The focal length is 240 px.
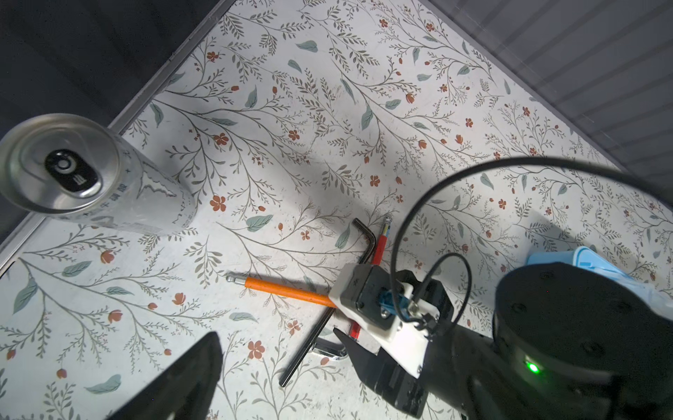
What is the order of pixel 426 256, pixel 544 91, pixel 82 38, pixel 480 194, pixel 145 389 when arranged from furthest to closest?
pixel 544 91 > pixel 480 194 > pixel 426 256 > pixel 82 38 > pixel 145 389

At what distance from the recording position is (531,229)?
41.1 cm

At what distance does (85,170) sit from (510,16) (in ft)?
2.027

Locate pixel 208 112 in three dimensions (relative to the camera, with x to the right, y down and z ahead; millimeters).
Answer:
(-161, -114, 295)

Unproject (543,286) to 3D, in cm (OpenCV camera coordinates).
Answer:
(11.1, 3.9, 12.7)

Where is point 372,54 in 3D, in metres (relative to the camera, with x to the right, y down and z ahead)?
(0.056, -0.232, 0.378)

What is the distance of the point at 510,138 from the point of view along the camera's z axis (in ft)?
1.420

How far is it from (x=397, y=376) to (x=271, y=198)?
220 millimetres

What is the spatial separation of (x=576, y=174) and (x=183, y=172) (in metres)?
0.680

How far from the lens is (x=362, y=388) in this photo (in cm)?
29.4

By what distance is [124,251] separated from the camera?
25.0cm

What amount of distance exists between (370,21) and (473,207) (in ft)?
1.084

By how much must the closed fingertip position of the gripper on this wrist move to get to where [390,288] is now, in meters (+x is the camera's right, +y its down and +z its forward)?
(0.036, -0.002, 0.065)

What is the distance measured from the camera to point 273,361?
27.2 centimetres

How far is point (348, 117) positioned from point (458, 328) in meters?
0.281

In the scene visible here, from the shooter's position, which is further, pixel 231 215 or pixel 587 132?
pixel 587 132

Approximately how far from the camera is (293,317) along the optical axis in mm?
286

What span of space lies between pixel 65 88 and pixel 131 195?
0.652ft

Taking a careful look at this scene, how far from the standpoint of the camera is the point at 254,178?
0.298 metres

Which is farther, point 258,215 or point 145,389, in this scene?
point 258,215

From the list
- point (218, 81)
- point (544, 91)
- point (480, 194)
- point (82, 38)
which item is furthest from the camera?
point (544, 91)

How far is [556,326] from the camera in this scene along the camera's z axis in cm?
11.0

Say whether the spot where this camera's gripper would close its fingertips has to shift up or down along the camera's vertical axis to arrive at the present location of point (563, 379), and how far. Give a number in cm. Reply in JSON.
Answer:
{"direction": "down", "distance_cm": 1.7}

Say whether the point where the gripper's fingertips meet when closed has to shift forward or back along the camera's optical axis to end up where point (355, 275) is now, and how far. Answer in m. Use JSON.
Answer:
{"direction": "forward", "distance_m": 0.073}

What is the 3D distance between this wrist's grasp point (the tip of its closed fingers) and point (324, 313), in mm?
214

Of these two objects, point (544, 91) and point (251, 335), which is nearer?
point (251, 335)

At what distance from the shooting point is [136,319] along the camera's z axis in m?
0.244
